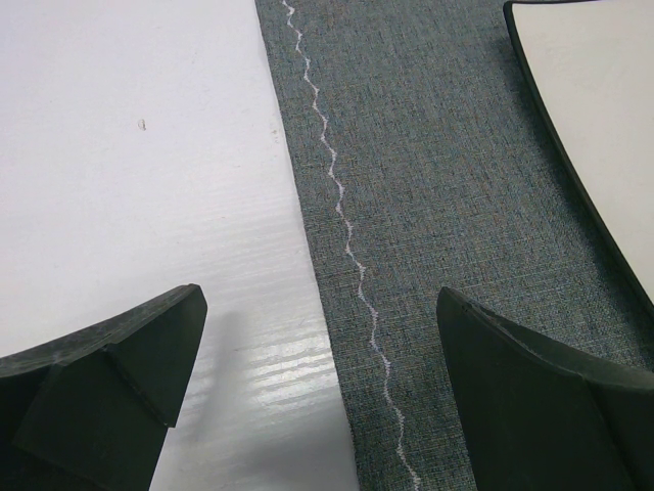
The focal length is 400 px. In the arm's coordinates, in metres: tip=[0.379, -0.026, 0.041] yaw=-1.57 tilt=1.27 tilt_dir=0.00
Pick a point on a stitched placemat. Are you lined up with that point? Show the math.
Stitched placemat: pixel (432, 181)
Where the gripper would land, going straight down: (321, 312)
Gap right in the picture: about 0.055 m
Gap up in the picture: about 0.068 m
Picture right, in the arm's axes = (cos(yaw), sin(yaw)) = (cos(-1.57), sin(-1.57)) = (0.001, -1.000)
Picture up, in the arm's axes = (-sin(yaw), cos(yaw)) = (1.000, 0.001)
Move = gap right * picture right + gap up * picture up = 0.055 * (0.001, -1.000) + 0.068 * (1.000, 0.001) = (0.068, -0.055) m
Goal = tip + move = (0.379, -0.026) + (0.068, -0.055) = (0.447, -0.081) m
Length of the move = sqrt(0.068^2 + (-0.055)^2) = 0.087 m
Lined up (within 0.02 m)? 0.087 >= 0.02, so no
